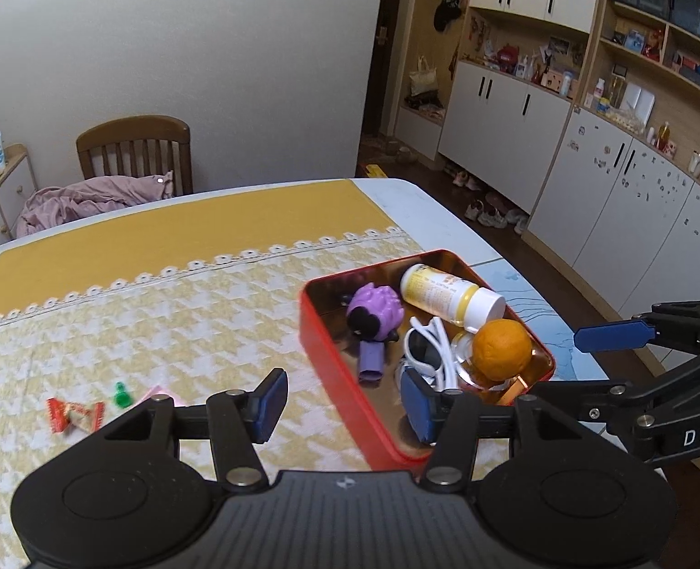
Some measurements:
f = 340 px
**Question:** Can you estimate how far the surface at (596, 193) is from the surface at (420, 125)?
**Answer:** about 162.7 cm

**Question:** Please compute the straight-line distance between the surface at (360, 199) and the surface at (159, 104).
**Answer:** about 83.7 cm

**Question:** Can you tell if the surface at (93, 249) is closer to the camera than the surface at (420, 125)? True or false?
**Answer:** true

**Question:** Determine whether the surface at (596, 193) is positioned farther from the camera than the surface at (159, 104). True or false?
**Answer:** true

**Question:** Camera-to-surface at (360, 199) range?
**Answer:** about 55.9 cm

